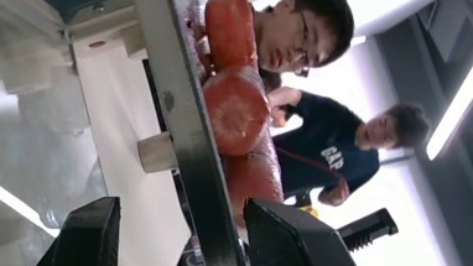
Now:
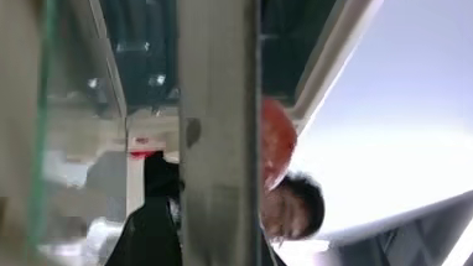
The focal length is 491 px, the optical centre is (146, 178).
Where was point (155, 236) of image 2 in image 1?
on the gripper
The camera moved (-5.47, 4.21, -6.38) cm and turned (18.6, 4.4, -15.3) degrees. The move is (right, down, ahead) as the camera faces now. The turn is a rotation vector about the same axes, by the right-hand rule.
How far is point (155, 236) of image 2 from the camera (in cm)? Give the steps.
Match in image 1: it moves with the camera, so can't triangulate
Depth ≈ 7.6 cm
